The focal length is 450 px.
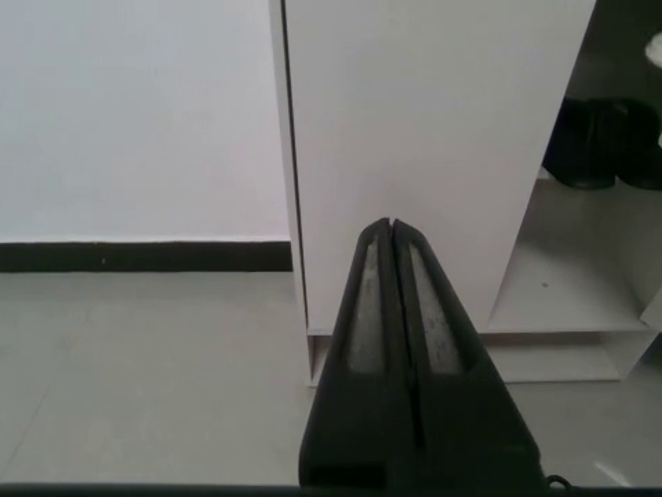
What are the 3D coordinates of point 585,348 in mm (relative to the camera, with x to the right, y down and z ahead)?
(419, 165, 722)

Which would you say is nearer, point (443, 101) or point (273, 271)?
point (443, 101)

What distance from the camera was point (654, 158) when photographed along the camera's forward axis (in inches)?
20.21

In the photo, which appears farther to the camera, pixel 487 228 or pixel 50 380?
pixel 50 380

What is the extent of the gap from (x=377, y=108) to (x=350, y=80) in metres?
0.034

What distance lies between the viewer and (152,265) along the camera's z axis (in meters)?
0.870

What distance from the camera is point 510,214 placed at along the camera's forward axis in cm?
47.3

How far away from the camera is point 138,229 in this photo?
2.723ft

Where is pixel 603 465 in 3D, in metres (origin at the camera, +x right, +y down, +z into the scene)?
(0.381, 0.304, 0.608)

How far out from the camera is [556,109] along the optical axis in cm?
39.7

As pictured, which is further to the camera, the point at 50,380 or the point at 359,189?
the point at 50,380

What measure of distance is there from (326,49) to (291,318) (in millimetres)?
527

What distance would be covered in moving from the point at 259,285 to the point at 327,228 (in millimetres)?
413

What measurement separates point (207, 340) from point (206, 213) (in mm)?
219

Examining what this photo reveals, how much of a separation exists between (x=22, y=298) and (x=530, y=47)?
0.911m

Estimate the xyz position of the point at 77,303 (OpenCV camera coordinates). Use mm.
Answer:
(-456, 99, 838)

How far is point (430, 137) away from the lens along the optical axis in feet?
1.355

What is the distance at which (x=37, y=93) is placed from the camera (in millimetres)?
674

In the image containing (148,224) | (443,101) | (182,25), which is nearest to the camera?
(443,101)

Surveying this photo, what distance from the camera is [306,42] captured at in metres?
0.355

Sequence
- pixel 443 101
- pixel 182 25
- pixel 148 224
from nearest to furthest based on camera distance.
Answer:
pixel 443 101 → pixel 182 25 → pixel 148 224

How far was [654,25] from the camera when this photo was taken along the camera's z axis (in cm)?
59.9

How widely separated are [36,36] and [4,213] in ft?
1.108
